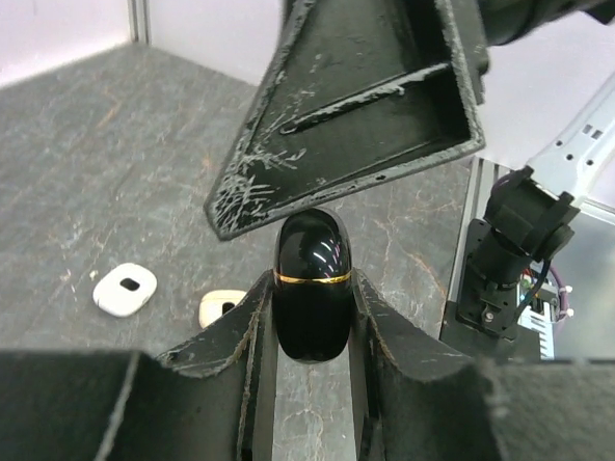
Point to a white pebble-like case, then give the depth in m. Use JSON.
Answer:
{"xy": [125, 288], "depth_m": 0.382}

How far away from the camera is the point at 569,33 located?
583 mm

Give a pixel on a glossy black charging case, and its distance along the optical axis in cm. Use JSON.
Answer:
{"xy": [314, 279], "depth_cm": 11.8}

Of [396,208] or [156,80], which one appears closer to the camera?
[396,208]

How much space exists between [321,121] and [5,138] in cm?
58.5

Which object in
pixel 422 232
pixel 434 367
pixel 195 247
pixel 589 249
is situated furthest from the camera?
pixel 589 249

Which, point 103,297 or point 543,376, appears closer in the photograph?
point 543,376

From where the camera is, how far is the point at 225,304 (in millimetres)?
391

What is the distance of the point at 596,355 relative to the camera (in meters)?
0.462

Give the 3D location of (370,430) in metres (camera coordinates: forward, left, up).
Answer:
(0.083, -0.013, -0.041)

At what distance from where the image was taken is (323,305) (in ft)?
0.394

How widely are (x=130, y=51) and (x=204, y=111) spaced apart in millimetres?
249

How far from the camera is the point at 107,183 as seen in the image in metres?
0.513

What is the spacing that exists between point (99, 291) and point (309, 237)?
12.83 inches

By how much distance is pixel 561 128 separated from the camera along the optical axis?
659mm

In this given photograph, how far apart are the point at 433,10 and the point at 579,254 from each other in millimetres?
629

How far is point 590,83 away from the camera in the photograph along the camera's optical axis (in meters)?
0.608

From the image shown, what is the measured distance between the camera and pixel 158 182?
532 millimetres

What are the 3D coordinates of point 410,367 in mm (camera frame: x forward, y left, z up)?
(70, -18, -24)
